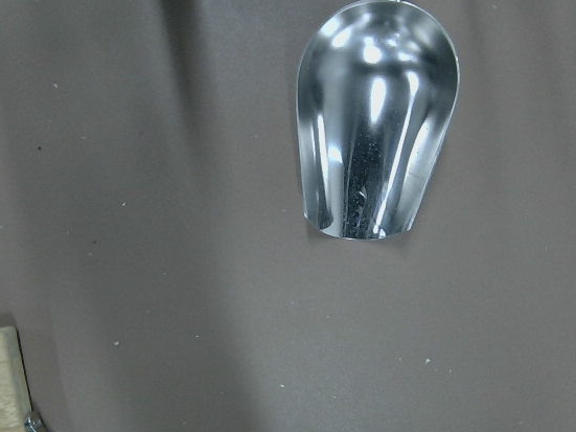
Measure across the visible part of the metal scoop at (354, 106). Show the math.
Physical size: about 9.5 cm
Edges: (297, 106), (453, 106)
Size in pixels = 453 - 297 = 156 px
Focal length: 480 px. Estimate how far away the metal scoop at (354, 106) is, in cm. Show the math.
Depth = focal length * physical size / size in pixels = 480 * 9.5 / 156 = 29.2 cm
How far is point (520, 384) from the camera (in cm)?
34.2
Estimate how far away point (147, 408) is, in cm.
34.0
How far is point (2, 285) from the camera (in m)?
0.333
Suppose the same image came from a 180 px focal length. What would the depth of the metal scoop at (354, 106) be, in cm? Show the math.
Depth = focal length * physical size / size in pixels = 180 * 9.5 / 156 = 11.0 cm
